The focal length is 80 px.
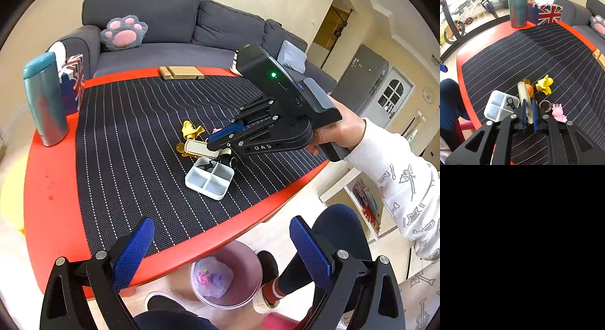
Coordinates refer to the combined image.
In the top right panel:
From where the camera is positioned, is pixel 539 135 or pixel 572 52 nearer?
pixel 539 135

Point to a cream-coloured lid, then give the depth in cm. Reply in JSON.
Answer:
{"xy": [524, 94], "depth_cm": 13.1}

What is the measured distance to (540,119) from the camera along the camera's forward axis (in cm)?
7.7

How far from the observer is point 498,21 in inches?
41.23

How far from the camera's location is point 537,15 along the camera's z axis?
214 millimetres

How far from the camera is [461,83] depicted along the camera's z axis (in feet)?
0.553

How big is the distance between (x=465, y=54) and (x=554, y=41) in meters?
0.313

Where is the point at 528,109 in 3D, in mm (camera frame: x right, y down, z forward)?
(10, 44, 121)

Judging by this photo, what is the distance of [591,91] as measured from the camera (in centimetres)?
14.6

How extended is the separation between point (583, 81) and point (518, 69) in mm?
167

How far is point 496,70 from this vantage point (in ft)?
0.579

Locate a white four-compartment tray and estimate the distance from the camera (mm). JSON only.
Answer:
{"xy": [498, 105], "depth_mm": 137}

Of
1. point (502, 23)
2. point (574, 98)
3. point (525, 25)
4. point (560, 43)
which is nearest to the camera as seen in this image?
point (574, 98)

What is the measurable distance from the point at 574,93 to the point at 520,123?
5.44 inches

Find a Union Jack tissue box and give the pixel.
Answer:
(545,11)

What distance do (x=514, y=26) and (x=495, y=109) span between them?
284 mm

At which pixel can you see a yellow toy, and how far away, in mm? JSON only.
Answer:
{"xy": [544, 84], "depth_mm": 136}

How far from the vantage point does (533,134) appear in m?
0.123

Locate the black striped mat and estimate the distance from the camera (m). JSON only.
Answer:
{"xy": [541, 50], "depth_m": 0.190}

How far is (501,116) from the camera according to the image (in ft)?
0.424

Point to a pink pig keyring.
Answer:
[558,111]

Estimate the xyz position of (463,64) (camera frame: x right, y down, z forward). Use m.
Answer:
(-0.189, -0.055, 0.193)

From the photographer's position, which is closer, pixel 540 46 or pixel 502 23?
pixel 540 46
